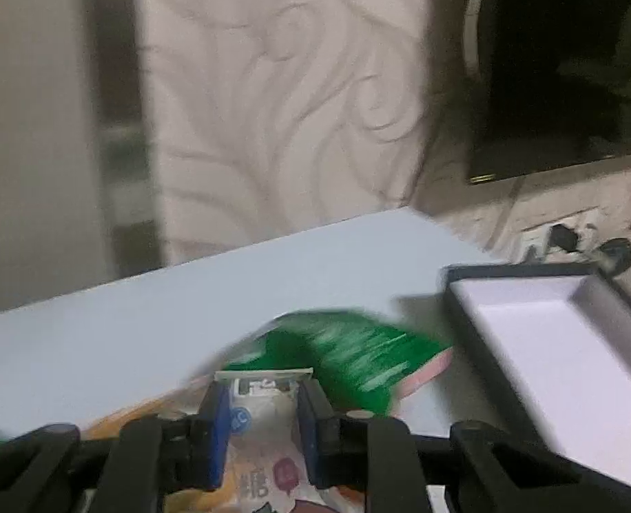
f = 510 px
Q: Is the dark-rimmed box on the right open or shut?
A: Open
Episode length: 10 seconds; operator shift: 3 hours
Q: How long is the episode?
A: 10 seconds
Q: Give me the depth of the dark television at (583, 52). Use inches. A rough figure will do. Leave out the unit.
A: 29
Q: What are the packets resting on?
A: A pale, smooth table
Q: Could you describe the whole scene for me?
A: A black gripper with blue on the inside of one finger is positioned around a pale printed packet, with a shiny green packet just behind it. They are on a light table with a dark-rimmed, white-lined box to the right. In the background are a wall with a swirling raised pattern, a dark screen and some plugs at a wall socket.
